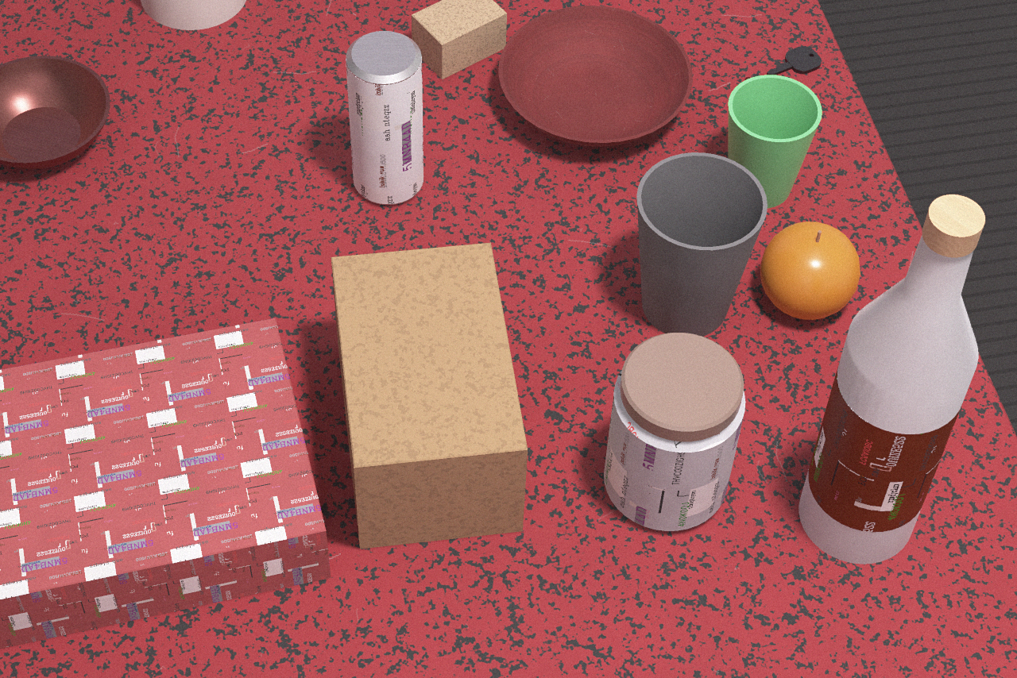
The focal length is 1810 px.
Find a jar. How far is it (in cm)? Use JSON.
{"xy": [674, 431], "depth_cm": 110.2}
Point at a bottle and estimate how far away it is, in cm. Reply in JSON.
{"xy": [895, 397], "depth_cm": 103.8}
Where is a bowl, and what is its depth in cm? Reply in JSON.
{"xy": [48, 110], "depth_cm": 140.5}
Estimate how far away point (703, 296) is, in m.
1.243
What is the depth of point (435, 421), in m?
1.124
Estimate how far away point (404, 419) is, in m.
1.124
